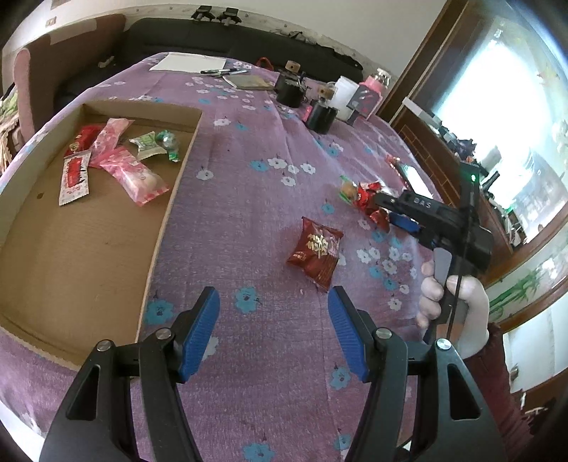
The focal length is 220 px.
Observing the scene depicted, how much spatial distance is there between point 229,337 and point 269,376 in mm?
44

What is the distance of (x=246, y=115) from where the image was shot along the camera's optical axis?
340mm

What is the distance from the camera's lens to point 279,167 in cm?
28.8

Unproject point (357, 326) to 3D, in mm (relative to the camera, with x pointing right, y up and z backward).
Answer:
(35, -38, -80)

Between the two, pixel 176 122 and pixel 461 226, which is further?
pixel 176 122

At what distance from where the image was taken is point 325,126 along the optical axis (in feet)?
1.258

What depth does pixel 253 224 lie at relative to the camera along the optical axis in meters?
0.220

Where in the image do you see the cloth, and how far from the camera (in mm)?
(248,149), 287 mm

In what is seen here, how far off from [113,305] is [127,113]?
0.256 m

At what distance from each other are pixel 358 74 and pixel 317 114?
1.450 m

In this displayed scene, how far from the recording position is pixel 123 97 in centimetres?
26.7

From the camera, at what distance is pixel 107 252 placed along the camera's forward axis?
0.145 metres

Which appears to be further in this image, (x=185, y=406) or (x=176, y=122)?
(x=176, y=122)

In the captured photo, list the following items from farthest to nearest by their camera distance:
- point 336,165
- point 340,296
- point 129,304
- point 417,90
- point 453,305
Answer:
point 417,90
point 336,165
point 453,305
point 129,304
point 340,296

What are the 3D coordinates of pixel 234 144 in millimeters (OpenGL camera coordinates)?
(-54, 122, -282)

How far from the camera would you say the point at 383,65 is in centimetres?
127.6

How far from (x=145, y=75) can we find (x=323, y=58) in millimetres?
1386

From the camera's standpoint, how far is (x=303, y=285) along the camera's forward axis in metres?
0.200
